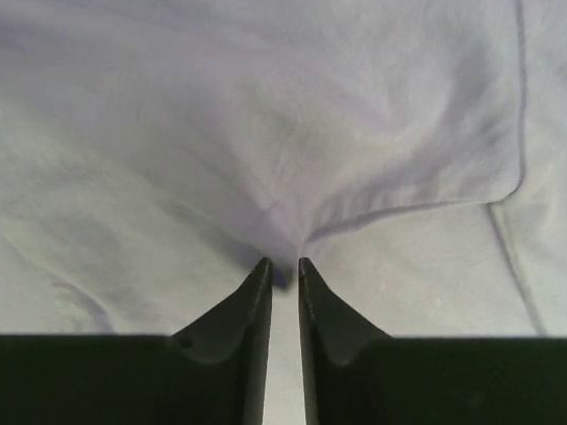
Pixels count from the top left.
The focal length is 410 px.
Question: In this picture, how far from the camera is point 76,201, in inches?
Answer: 6.6 inches

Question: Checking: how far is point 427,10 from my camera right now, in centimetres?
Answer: 12.6 centimetres

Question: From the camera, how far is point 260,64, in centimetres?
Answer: 13.8 centimetres

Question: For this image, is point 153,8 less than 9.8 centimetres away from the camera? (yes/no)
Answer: no

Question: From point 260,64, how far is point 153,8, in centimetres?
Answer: 3.8 centimetres

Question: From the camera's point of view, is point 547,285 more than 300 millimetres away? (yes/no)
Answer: no

